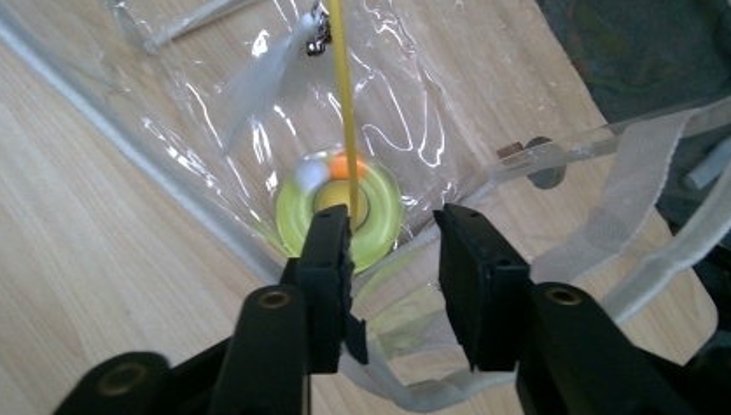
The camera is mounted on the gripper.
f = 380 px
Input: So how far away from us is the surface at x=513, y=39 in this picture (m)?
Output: roughly 0.355 m
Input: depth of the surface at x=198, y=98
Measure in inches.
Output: roughly 11.3 in
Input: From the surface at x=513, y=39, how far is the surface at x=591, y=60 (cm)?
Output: roughly 108.5 cm
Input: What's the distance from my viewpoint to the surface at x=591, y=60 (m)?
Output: roughly 1.212 m
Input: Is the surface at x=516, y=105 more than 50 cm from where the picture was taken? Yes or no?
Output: no
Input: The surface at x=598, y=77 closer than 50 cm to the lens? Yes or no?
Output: no
